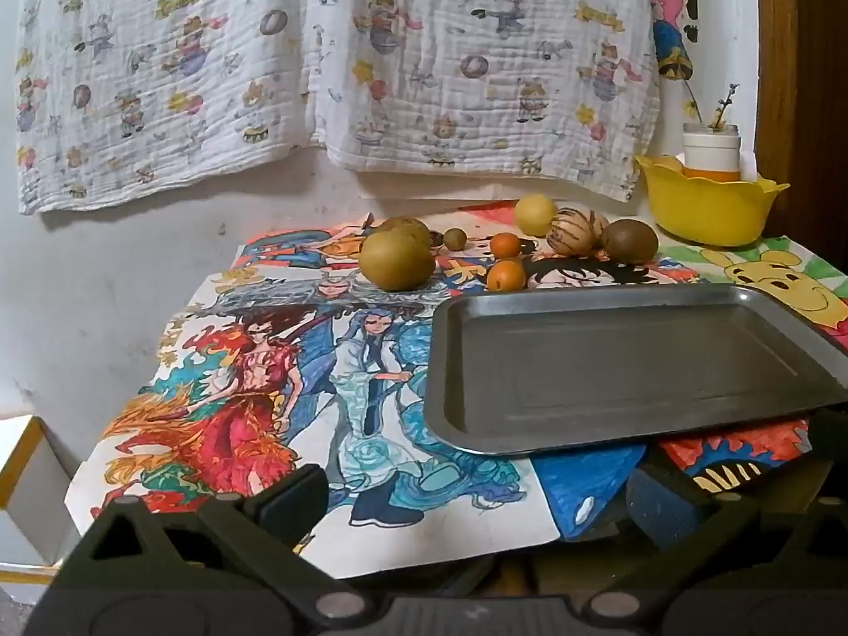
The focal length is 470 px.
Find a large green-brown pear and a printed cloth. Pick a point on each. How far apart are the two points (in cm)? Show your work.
Large green-brown pear: at (397, 262), depth ≈ 41.0 cm
Printed cloth: at (322, 42), depth ≈ 43.5 cm
Difference in the image plane ≈ 30.1 cm
Depth difference = 43.5 − 41.0 = 2.5 cm
Straight-line distance = √(difference in the image plane² + depth difference²) = √(30.1² + 2.5²) = 30.2 cm
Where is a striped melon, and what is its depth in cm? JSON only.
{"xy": [570, 233], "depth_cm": 49.4}
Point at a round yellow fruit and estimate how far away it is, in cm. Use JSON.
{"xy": [536, 215], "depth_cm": 56.0}
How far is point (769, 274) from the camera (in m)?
0.487
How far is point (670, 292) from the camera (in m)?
0.390
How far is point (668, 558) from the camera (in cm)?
7.2
